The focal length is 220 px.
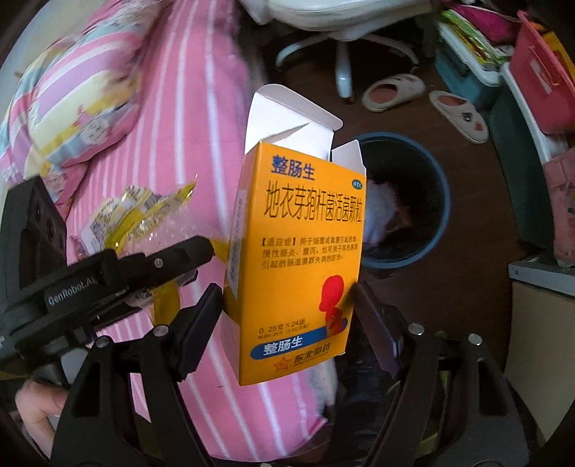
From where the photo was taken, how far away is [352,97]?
0.666 metres

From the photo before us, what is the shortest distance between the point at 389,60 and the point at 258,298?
39.45 inches

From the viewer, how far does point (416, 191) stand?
513 millimetres

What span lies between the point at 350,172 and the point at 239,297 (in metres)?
0.081

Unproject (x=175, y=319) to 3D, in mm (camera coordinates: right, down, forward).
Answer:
(-47, 38, 79)

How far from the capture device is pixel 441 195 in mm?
362

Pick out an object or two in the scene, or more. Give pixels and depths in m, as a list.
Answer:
- upright orange medicine box (298, 259): 0.097 m
- blue-rimmed trash bin (413, 201): 0.538 m

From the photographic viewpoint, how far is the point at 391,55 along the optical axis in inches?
24.76

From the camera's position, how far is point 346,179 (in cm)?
10.8

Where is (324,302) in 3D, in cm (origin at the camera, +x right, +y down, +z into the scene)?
(1.9, 3.7, 10.7)

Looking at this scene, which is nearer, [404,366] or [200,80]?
[404,366]

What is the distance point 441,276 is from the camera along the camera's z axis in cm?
58.7

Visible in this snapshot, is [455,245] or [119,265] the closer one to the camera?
[119,265]

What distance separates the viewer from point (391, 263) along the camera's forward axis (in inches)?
14.87

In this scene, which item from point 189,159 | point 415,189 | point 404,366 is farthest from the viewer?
point 415,189

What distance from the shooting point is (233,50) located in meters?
0.425

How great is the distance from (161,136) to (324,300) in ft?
1.369

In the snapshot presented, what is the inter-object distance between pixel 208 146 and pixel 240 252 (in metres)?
0.326
